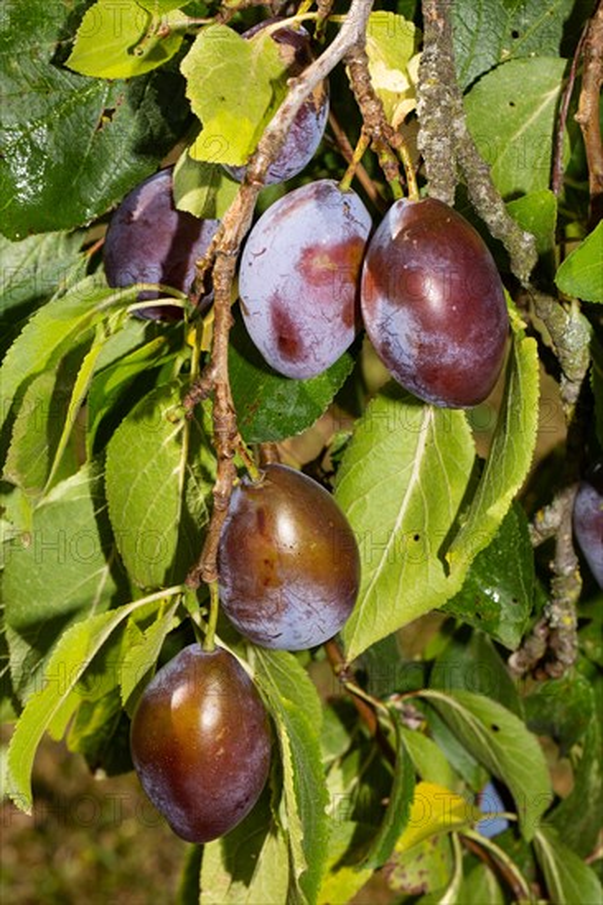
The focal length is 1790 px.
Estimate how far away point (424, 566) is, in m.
0.46
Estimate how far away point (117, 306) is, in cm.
46.0
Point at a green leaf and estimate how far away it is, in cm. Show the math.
Location: (402, 509)
Endpoints: (383, 637), (416, 400)
Size in pixels = sqrt((416 - 383)^2 + (637 - 400)^2) = 239 px
Real size: about 6.2 cm
Depth = focal length * real size / size in pixels = 1790 * 6.2 / 239 = 46.4 cm
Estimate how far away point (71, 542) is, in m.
0.51
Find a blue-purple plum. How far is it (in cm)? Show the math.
Location: (435, 303)
Endpoints: (407, 201), (462, 407)
Size in pixels = sqrt((462 - 407)^2 + (407 - 201)^2) = 213 px
Real size: about 4.7 cm
Depth = focal length * real size / size in pixels = 1790 * 4.7 / 213 = 39.5 cm
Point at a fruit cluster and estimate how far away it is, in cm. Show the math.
Location: (284, 504)
Endpoints: (198, 840), (303, 37)
Size in pixels = sqrt((303 - 198)^2 + (840 - 37)^2) = 810 px
Real size: about 18.6 cm
Depth = focal length * real size / size in pixels = 1790 * 18.6 / 810 = 41.1 cm
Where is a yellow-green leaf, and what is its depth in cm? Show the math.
Location: (233, 91)
Endpoints: (226, 162), (238, 35)
Size in pixels = sqrt((238 - 226)^2 + (162 - 35)^2) = 128 px
Real size: about 3.0 cm
Depth = focal length * real size / size in pixels = 1790 * 3.0 / 128 = 42.0 cm
